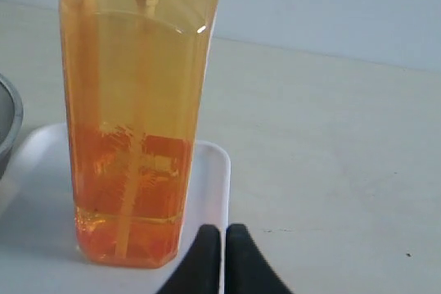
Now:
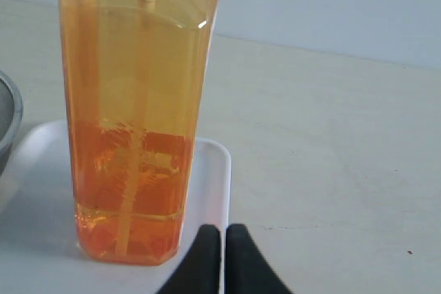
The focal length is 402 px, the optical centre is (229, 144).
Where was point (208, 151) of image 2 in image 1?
[207, 155]
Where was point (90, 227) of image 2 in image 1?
[89, 230]
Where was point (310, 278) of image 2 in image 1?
[309, 280]
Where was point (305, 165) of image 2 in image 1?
[304, 168]
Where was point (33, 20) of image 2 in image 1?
[34, 23]
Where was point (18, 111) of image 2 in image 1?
[18, 115]
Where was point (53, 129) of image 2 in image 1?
[53, 133]
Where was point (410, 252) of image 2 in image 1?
[408, 255]
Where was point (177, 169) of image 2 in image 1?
[176, 172]
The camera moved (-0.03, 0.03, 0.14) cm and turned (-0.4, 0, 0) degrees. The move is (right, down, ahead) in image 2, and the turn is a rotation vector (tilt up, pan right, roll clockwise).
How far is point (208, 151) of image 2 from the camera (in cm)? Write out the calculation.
Match in image 1: (207, 155)
Lens distortion: small
Corrected for the turn = (207, 155) rotated by (0.4, 0, 0) degrees = (207, 152)
Parallax in x = 207 - 208 = -1 px, too small to triangulate
Depth ~ 43.7 cm
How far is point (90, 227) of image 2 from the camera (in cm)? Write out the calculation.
Match in image 1: (89, 230)
Lens distortion: small
Corrected for the turn = (89, 230) rotated by (0.4, 0, 0) degrees = (89, 227)
Parallax in x = 89 - 90 = -1 px, too small to triangulate
Depth ~ 29.3 cm
